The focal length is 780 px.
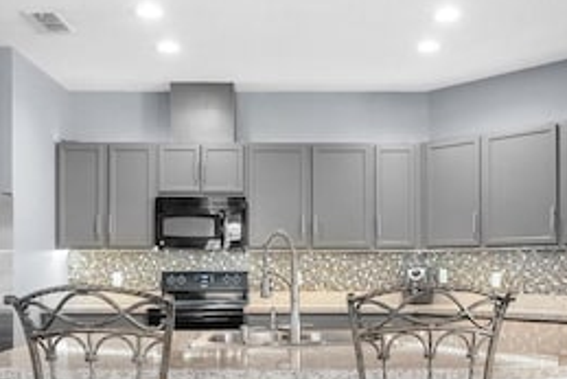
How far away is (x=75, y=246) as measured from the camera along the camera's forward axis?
20.2 ft

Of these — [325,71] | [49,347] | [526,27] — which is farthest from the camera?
[325,71]

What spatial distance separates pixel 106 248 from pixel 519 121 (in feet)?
11.0

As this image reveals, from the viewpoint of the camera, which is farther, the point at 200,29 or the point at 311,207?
the point at 311,207

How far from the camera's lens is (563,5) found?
4.49m

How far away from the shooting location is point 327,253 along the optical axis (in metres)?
6.38

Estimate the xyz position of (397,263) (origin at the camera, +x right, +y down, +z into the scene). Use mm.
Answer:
(932, 615, 6322)

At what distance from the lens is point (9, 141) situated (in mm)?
5289

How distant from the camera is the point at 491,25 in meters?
4.83

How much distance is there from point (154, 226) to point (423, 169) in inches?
84.5

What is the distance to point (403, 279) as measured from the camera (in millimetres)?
6289

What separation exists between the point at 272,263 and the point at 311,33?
2.10 m

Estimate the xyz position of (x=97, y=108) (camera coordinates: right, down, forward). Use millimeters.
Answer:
(-1523, -649, 6579)

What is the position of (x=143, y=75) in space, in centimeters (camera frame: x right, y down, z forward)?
(-106, -85, 610)

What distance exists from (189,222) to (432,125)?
2.13 m

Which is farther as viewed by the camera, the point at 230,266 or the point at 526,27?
the point at 230,266

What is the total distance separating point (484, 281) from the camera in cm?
605

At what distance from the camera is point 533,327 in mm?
3502

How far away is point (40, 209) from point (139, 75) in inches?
49.2

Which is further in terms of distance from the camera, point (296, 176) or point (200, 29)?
point (296, 176)

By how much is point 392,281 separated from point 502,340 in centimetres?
350

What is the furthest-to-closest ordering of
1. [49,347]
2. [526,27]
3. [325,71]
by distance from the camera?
[325,71], [526,27], [49,347]

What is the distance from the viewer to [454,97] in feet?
20.7
